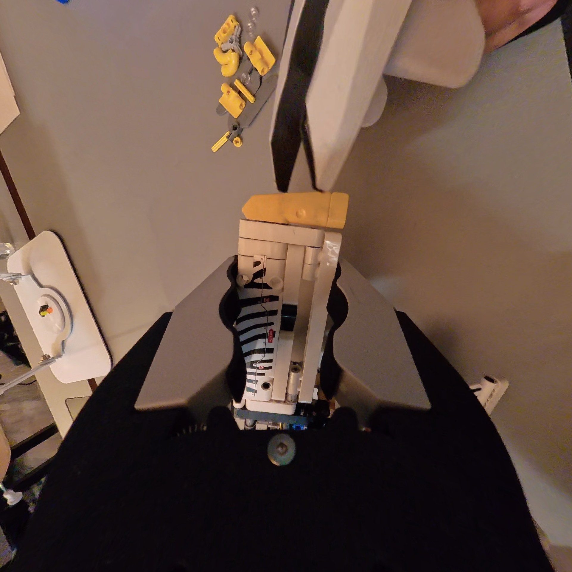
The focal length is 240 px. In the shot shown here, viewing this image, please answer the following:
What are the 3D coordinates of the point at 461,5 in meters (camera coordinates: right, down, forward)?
(0.058, -0.093, 0.080)

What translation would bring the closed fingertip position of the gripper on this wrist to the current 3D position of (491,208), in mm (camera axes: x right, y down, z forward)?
(144, -40, 15)

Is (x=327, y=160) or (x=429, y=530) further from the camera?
(x=327, y=160)

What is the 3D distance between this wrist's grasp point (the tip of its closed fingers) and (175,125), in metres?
0.203

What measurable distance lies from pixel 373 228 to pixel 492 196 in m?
0.079

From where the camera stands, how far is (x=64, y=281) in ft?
1.147

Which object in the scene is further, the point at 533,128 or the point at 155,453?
the point at 533,128

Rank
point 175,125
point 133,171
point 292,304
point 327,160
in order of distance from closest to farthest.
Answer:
1. point 327,160
2. point 292,304
3. point 175,125
4. point 133,171

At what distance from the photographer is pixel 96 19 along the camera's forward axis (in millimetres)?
246

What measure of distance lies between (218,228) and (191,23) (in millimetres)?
179

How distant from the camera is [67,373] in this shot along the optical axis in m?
0.400

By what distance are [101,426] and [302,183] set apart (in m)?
0.204

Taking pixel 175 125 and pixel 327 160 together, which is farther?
pixel 175 125

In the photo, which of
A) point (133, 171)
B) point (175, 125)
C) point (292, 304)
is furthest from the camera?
point (133, 171)

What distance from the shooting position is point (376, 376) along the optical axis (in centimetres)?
7.0

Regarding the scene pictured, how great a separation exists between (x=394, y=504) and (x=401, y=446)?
0.035 ft

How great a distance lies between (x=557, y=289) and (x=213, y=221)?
28.2 centimetres

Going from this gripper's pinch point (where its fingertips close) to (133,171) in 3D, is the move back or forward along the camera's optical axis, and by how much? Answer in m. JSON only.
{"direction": "forward", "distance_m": 0.118}

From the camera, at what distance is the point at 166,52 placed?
0.227 meters

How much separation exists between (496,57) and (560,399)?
0.238 metres

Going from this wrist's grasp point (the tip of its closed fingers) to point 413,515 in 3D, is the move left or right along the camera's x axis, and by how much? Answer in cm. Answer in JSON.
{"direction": "right", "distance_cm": 2.2}

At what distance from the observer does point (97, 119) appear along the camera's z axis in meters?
0.273

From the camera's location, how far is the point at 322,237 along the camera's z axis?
112 mm

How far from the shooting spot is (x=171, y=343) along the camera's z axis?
0.080 meters

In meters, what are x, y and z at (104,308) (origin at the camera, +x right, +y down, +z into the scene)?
(-0.256, 0.032, 0.338)

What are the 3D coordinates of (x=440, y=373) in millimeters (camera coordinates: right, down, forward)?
(45, 26, 71)

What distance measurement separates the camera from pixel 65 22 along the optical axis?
0.260 m
